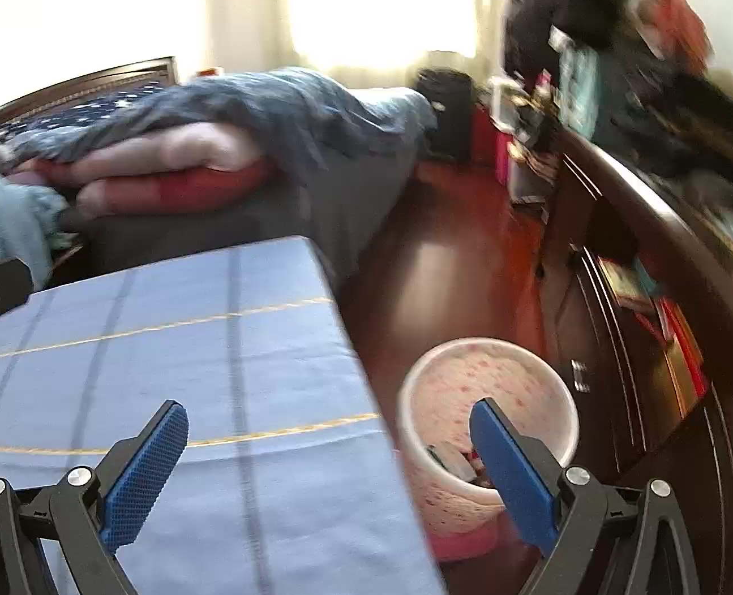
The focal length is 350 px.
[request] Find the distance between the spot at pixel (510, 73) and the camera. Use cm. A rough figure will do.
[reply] 129 cm
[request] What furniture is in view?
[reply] A bed, a cloth-covered table and a dark wooden cabinet.
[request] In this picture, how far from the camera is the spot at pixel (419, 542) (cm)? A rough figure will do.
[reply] 18 cm
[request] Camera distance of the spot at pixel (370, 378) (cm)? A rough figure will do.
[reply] 94 cm
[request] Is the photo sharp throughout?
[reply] No, much of it is blurred, and the daylight at the back is overexposed.
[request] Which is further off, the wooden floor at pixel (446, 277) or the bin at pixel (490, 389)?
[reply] the wooden floor
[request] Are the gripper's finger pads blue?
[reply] Yes, both finger pads are blue.
